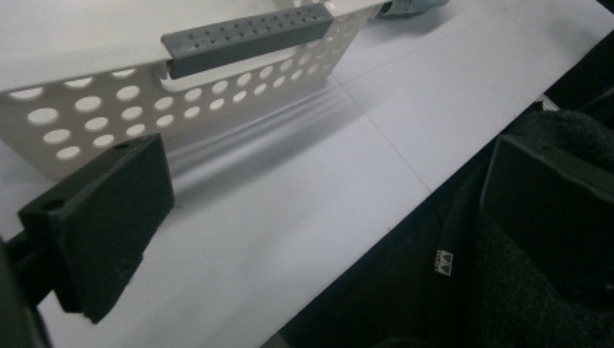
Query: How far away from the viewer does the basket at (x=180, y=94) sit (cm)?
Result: 14.9 cm
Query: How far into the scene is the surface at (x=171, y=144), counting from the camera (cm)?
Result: 18.1 cm
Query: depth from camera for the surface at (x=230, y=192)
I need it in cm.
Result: 18.0 cm
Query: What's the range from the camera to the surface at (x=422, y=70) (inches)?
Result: 11.4 in
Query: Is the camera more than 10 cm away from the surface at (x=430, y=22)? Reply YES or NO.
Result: YES
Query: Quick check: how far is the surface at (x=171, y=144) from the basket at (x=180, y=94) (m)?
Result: 0.042 m
